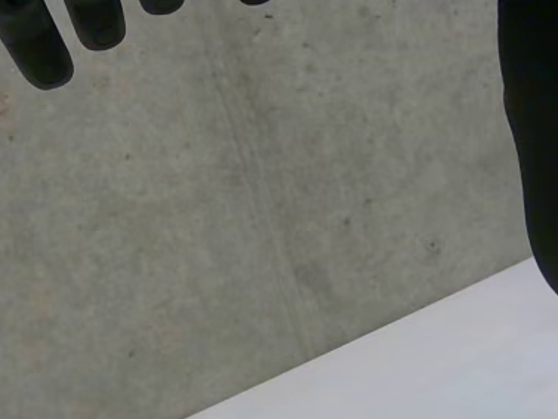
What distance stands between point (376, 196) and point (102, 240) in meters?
0.350

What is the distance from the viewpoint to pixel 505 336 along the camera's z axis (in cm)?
65.9

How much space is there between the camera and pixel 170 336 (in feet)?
2.253

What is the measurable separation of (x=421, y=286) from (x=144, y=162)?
408 mm

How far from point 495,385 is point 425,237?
0.855ft

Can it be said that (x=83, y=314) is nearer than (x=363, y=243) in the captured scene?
Yes

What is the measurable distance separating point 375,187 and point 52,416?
47.8cm

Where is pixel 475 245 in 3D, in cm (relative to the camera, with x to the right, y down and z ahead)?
(27.9, 5.0, 82.6)

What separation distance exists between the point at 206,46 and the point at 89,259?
27.9cm

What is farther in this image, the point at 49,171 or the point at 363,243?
the point at 363,243

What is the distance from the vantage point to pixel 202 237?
0.691m

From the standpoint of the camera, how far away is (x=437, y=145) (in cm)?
79.2

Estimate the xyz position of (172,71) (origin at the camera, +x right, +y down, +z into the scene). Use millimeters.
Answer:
(-122, -158, 664)

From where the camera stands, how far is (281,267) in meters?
0.729

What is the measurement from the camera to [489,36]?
809 millimetres

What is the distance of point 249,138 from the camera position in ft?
2.301

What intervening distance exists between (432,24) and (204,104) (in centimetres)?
33.0

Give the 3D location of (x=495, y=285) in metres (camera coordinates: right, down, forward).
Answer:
(0.298, 0.104, 0.804)

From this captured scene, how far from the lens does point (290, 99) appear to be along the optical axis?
0.716 metres

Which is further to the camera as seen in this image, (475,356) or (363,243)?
(363,243)

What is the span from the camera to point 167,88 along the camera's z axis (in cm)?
66.5
